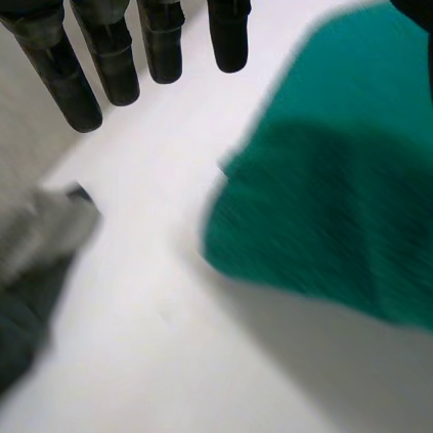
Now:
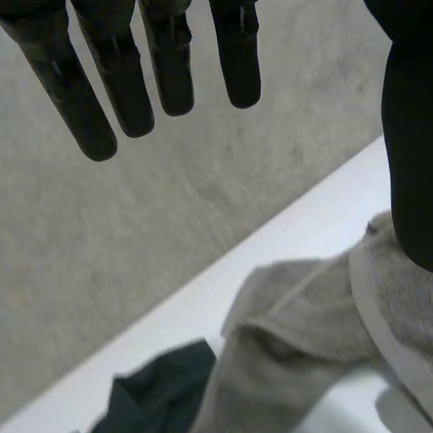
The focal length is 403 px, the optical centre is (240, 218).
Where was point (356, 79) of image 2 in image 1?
out of view
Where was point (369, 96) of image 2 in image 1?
out of view
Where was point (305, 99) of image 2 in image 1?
out of view
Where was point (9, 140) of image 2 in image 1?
out of view
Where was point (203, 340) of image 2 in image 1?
[77, 185]
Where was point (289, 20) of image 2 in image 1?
out of view
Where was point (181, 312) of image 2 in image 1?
[71, 168]
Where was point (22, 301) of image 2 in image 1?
out of view
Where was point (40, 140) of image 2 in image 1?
out of view
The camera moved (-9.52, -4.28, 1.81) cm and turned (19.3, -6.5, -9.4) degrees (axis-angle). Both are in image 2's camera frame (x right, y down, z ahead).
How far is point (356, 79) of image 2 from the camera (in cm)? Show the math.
In image 1: out of view, so can't triangulate
Depth ≈ 80.3 cm
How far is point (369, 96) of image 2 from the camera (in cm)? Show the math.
In image 1: out of view, so can't triangulate
Depth ≈ 81.7 cm
